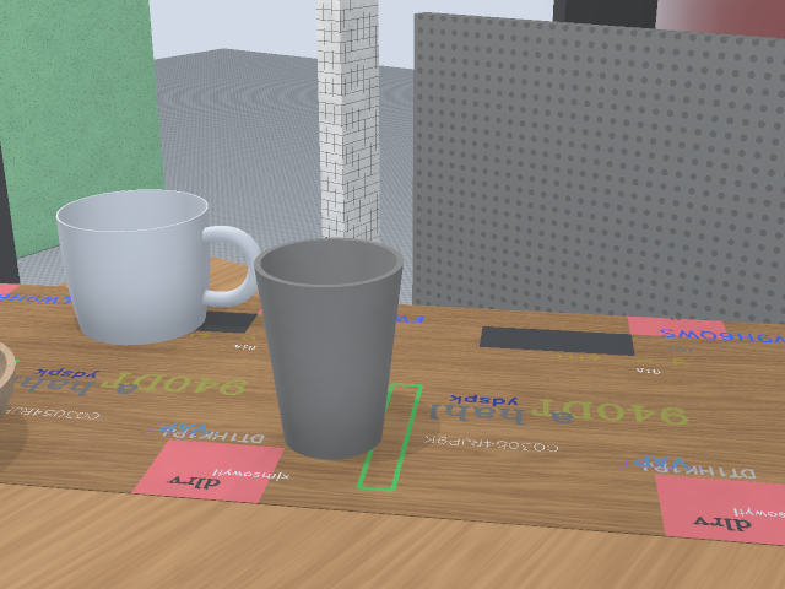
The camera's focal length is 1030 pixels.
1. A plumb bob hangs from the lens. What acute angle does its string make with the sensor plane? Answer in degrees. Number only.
21
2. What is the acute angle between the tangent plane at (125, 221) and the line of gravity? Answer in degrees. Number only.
2
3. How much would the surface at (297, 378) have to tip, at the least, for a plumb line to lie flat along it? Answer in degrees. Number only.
7
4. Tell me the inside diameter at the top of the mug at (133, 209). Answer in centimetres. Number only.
8.8
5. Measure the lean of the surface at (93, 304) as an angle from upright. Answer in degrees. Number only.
7
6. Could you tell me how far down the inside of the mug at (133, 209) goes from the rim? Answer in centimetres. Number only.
7.1
